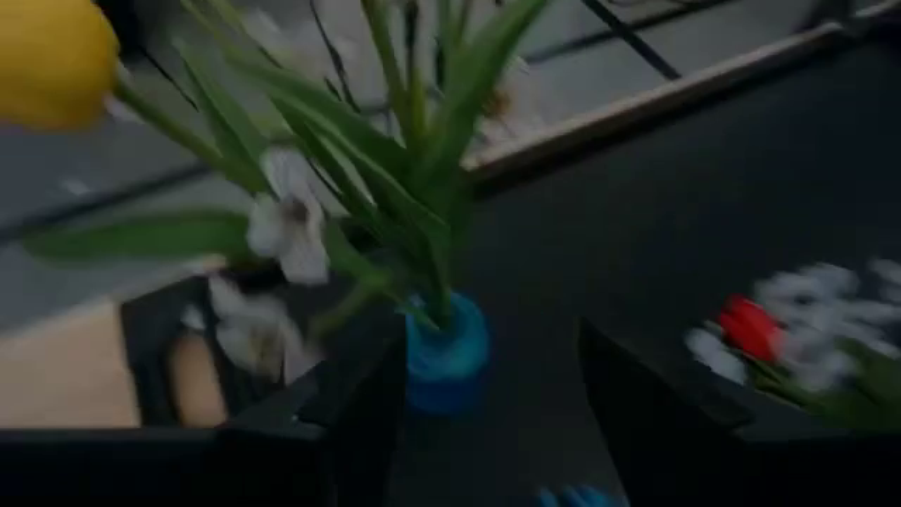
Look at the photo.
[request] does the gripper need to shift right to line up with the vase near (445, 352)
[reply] Nope.
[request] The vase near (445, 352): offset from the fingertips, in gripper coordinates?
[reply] 1.5 cm to the left, 9.0 cm down, 13.9 cm forward.
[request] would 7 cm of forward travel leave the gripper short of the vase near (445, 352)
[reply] Yep.
